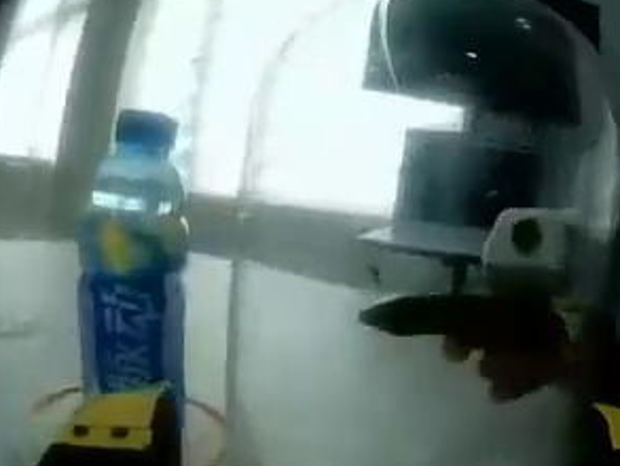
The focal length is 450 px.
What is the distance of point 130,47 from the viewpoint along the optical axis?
2.106 m

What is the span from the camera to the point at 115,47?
2.177 meters

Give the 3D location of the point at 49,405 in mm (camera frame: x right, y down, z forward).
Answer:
(-203, 130, 281)

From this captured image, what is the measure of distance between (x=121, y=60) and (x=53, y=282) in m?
1.817

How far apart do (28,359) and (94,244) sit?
0.267 metres

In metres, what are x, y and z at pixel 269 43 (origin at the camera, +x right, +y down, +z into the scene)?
(-0.177, -0.730, 1.639)

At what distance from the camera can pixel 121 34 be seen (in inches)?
85.04

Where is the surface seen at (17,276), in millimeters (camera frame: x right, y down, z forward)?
(-549, 85, 702)

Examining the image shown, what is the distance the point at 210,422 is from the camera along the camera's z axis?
1.032 ft

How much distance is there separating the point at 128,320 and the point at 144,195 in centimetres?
7.0

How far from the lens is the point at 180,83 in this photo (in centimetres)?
187.7

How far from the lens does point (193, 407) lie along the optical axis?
0.335 m

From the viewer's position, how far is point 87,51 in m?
2.328

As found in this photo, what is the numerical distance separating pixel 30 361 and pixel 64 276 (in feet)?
1.422

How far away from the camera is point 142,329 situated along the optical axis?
9.54 inches

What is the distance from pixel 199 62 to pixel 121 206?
1791 millimetres

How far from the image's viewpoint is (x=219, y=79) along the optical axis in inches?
69.42

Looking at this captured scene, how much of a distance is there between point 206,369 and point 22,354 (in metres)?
0.210
